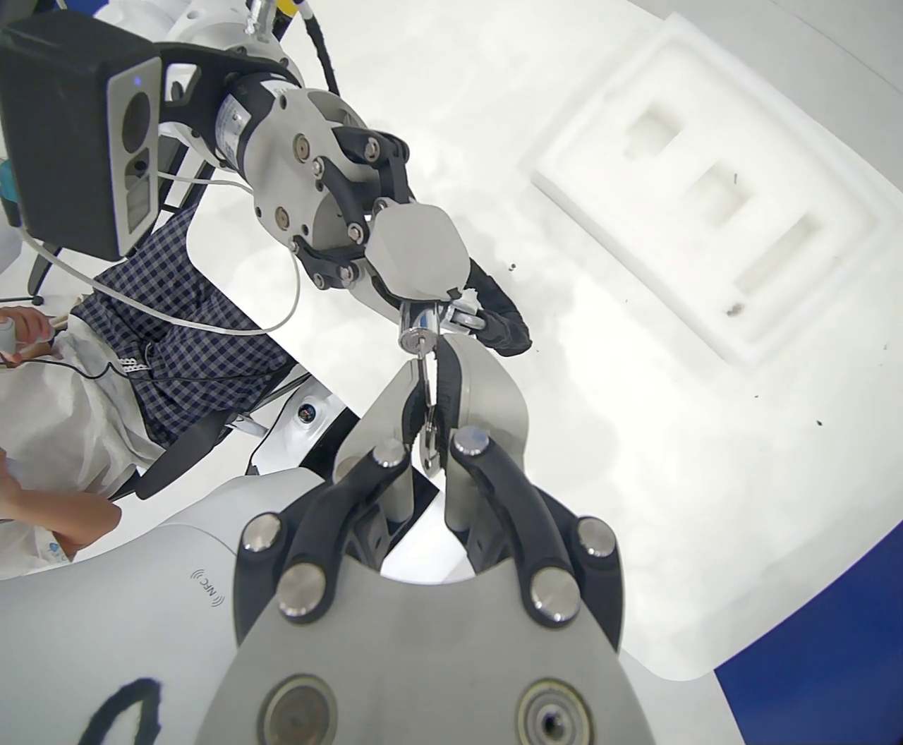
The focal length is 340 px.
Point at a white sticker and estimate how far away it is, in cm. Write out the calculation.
Pixel: (233, 117)
Opposite edges: (223, 154), (238, 102)
Size in pixels = sqrt((238 - 223)^2 + (154 - 102)^2) = 54 px
True size ≈ 2.8 cm
Depth = focal length * true size / size in pixels = 340 * 2.8 / 54 = 17.6 cm
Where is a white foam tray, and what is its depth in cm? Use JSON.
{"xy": [738, 210], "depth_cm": 31.5}
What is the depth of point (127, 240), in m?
0.119
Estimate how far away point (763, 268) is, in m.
0.313
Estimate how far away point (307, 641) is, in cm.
5.2
